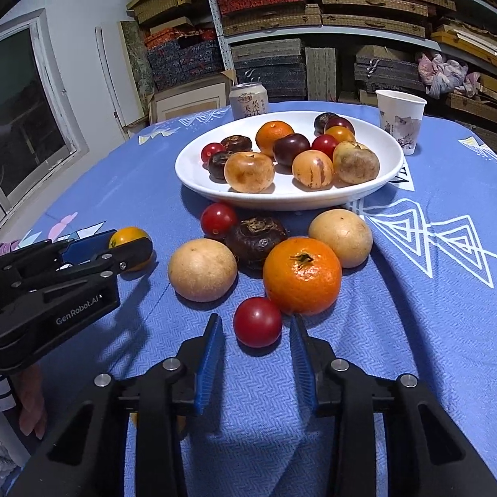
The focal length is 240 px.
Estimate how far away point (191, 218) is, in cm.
21.7
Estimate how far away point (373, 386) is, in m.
0.065
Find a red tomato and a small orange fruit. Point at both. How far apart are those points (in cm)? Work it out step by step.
Red tomato: pixel (258, 323), depth ≈ 11.3 cm
Small orange fruit: pixel (303, 271), depth ≈ 11.4 cm
Offset across the image ≈ 3.4 cm
Depth offset = 11.4 - 11.3 = 0.1 cm
Total distance = √(offset across the image² + depth offset²) = √(3.4² + 0.1²) = 3.4 cm
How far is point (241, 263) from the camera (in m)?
0.160
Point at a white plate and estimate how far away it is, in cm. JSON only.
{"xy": [281, 195], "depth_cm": 15.6}
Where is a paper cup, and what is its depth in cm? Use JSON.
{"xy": [400, 109], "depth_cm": 20.6}
